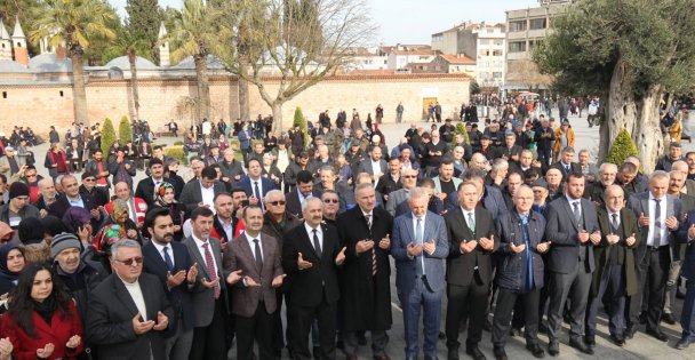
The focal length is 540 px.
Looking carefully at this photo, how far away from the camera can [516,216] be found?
18.7 feet

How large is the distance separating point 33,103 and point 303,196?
30848 mm

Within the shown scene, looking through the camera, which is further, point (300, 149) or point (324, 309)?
point (300, 149)

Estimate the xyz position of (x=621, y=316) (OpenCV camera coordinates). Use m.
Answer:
(3.04, 1.51, 6.04)

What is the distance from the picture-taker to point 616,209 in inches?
232

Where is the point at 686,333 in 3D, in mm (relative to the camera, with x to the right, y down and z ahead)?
(3686, 1666, 5902)

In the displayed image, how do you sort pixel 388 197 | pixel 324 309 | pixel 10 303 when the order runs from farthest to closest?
pixel 388 197 > pixel 324 309 > pixel 10 303

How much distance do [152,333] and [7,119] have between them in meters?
33.3

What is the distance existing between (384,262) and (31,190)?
19.4 feet

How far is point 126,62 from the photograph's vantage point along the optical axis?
3966 cm

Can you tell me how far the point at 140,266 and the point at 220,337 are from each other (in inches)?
57.3

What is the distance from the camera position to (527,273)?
18.7ft

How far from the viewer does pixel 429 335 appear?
18.2 ft

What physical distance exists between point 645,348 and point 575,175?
80.6 inches

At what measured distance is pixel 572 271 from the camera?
576 centimetres

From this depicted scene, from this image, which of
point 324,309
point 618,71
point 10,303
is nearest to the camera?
point 10,303

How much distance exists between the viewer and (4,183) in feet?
26.3

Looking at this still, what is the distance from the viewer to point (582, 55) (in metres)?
12.7

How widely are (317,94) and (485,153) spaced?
2497cm

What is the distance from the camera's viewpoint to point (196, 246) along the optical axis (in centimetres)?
493

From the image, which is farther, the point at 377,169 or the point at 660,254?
the point at 377,169

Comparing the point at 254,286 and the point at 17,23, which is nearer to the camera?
the point at 254,286

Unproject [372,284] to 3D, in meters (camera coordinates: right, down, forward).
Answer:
(0.26, 1.09, 5.70)
